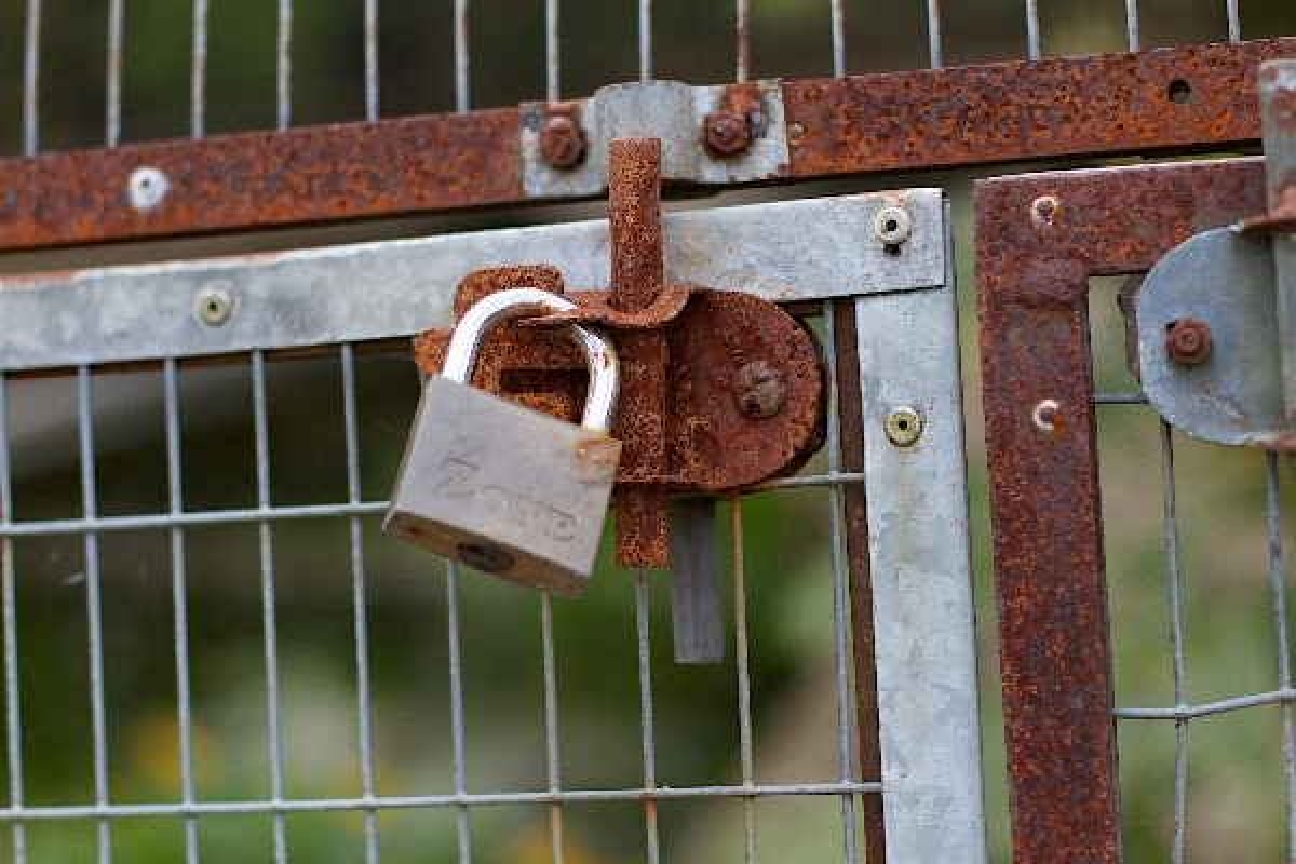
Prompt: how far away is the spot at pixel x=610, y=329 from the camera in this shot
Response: Approximately 62.1 cm.

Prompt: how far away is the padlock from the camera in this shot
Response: Approximately 57.6 cm.

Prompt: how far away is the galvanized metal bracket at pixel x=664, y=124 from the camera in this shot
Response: Approximately 65.5 cm.

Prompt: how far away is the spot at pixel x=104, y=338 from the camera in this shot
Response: Approximately 69.2 cm.

